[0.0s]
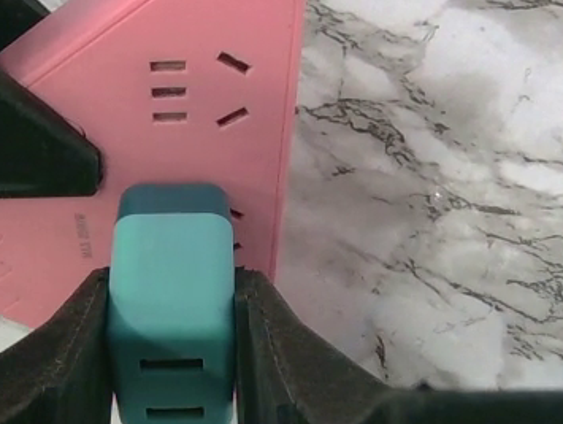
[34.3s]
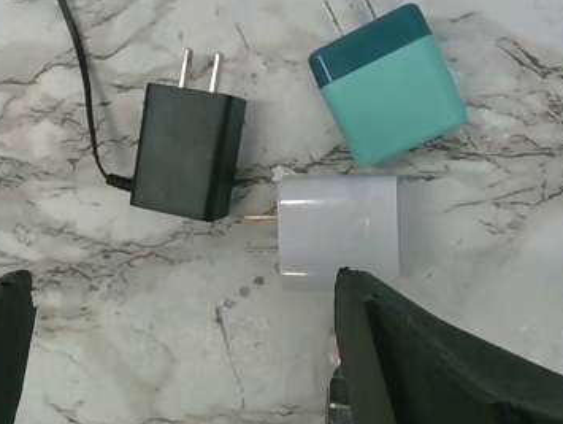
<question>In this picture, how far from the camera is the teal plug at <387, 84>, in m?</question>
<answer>0.213 metres</answer>
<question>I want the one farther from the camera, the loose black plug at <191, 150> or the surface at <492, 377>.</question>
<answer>the loose black plug at <191, 150></answer>
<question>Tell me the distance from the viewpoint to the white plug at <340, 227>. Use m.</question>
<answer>0.220 metres</answer>
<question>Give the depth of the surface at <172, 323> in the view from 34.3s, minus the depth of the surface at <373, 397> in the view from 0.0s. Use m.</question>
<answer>0.190 metres</answer>
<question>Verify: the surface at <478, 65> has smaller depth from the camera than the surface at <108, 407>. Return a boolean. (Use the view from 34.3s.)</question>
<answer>true</answer>
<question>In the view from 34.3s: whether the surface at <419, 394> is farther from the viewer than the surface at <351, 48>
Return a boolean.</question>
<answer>false</answer>
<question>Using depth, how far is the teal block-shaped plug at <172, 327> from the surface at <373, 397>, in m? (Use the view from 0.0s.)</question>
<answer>0.052 metres</answer>
